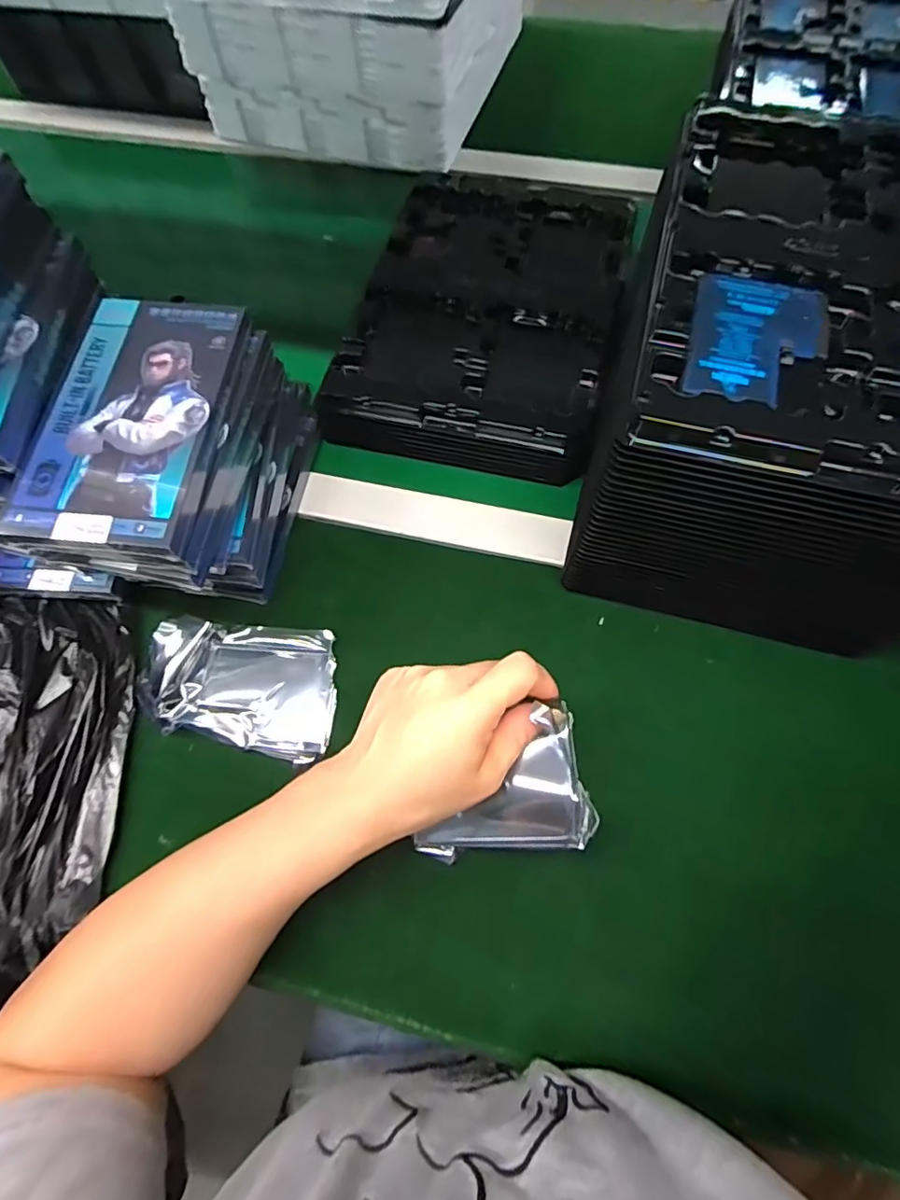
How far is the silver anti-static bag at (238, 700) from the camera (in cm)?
38.2
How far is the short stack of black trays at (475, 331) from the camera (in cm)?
48.6
